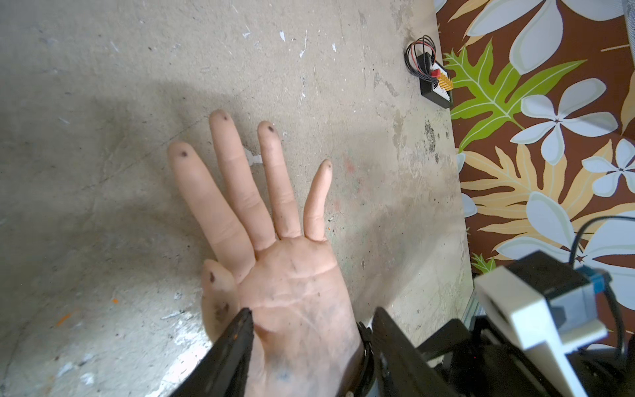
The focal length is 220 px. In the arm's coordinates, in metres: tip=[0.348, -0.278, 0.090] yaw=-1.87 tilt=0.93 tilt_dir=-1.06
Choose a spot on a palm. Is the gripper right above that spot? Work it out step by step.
Palm: pixel (291, 292)
Where the gripper would land: (272, 302)
Error right in the picture ≈ 0.012 m
Error up in the picture ≈ 0.003 m
Picture right, in the arm's axes = (cos(yaw), sin(yaw)) = (cos(-1.87), sin(-1.87)) = (-0.295, -0.956)
Picture up, in the arm's axes = (-sin(yaw), cos(yaw)) = (0.956, -0.295)
Move = error right * picture right + error up * picture up = 0.012 * (-0.295, -0.956) + 0.003 * (0.956, -0.295) = (-0.001, -0.012) m
Target = tip + move = (0.348, -0.278) + (-0.001, -0.012) = (0.347, -0.290) m
Distance to move = sqrt((-0.001)^2 + (-0.012)^2) = 0.012 m
Lined up (within 0.02 m)? 0.012 < 0.02, so yes
